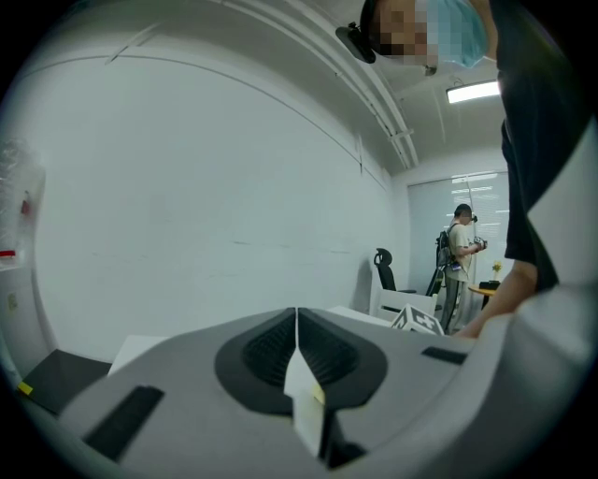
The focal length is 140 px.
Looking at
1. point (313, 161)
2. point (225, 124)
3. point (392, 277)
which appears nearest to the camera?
point (225, 124)

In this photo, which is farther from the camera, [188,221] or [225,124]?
[225,124]

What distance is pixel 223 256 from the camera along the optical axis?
0.632 m

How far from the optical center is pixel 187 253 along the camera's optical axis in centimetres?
52.7

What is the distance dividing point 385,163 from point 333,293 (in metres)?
2.656

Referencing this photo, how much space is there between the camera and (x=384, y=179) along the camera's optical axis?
6.938 ft

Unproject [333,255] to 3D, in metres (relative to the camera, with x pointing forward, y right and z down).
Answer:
(1.146, 0.283, 0.132)

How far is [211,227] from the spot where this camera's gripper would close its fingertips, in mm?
653

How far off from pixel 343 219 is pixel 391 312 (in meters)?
0.844

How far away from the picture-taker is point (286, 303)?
847 millimetres

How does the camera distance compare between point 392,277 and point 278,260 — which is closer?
point 278,260

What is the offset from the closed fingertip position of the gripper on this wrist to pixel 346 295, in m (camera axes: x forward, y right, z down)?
(1.164, 0.448, 0.480)

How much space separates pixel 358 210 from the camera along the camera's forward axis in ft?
4.692

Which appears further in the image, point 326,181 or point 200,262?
point 326,181

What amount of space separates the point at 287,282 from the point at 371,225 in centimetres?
131.8

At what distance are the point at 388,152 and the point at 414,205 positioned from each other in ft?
4.215

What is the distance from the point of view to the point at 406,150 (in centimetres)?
181.0

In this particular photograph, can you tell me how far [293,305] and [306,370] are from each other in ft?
2.044

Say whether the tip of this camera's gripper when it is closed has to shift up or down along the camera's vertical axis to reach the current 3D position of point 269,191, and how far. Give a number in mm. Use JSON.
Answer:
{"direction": "up", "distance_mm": 340}

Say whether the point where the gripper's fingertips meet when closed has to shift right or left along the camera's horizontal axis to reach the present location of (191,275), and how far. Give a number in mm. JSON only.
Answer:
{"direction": "left", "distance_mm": 492}

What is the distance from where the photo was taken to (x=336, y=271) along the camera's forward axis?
1.176 metres

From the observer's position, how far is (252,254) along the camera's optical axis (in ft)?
2.385

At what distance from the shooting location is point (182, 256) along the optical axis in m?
0.514

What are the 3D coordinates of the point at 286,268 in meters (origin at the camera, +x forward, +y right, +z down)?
(0.857, -0.078, 0.179)

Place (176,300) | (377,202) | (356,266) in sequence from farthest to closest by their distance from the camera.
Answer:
1. (377,202)
2. (356,266)
3. (176,300)

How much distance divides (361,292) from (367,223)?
0.808 m

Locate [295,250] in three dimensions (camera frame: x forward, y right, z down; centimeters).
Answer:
(90.5, -2.1, 6.6)
